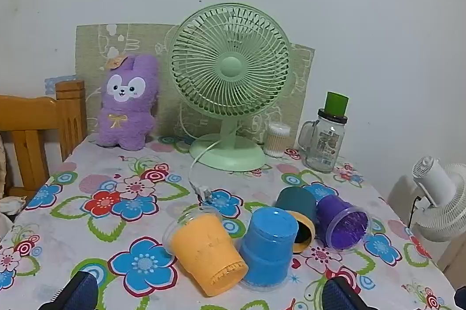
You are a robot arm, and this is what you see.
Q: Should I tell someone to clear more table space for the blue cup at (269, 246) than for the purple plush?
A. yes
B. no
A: B. no
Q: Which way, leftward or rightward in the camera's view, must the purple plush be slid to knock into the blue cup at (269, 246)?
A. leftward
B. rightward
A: B. rightward
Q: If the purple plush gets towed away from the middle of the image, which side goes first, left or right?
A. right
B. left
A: B. left
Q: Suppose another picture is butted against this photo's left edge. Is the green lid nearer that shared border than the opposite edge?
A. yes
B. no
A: B. no
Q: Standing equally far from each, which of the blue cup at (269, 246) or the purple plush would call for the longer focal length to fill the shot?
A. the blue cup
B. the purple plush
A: A. the blue cup
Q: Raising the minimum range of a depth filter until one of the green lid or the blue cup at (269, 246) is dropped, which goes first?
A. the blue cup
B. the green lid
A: A. the blue cup
